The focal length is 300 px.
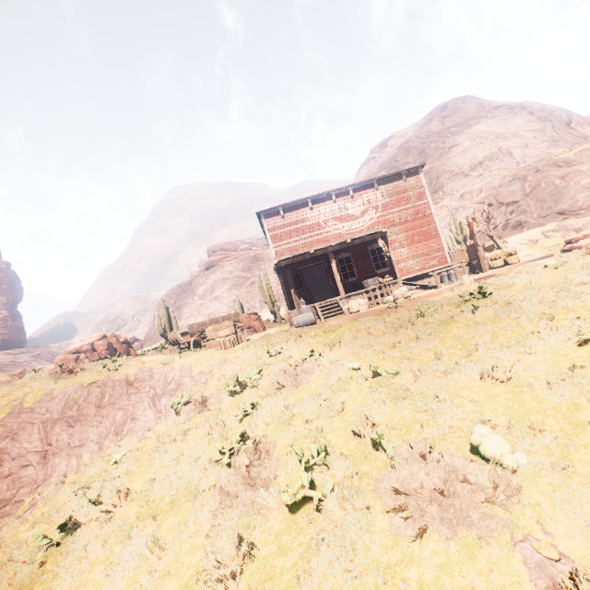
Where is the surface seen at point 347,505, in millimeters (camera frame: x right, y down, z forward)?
(698, 2821, 3951)

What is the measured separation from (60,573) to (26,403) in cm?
689

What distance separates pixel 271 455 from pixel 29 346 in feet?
277

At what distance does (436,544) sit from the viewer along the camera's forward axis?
3.25 meters

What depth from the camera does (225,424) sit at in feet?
25.1

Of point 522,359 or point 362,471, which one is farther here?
point 522,359

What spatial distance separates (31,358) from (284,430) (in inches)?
2717

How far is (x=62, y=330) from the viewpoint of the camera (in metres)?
72.2

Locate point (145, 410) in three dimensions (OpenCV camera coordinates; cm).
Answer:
(-499, 385, 983)

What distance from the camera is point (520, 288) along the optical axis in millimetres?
8836

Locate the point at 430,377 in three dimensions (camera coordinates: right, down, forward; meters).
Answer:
(2.86, 1.74, 6.21)

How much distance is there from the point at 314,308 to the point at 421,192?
9763 millimetres

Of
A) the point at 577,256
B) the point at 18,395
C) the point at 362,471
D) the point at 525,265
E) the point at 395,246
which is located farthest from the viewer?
the point at 395,246

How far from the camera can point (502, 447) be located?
12.5ft

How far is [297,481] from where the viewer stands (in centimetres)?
488

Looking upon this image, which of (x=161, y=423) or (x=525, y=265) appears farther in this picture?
(x=525, y=265)

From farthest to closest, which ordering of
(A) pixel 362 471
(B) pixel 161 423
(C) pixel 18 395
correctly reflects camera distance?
(C) pixel 18 395
(B) pixel 161 423
(A) pixel 362 471

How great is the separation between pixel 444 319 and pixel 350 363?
2963mm

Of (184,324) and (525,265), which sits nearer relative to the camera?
(525,265)

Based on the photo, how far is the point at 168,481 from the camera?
6.39 m

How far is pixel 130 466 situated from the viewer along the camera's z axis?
25.0 feet

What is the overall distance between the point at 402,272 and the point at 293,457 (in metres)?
14.4

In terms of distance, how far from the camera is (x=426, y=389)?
5836mm
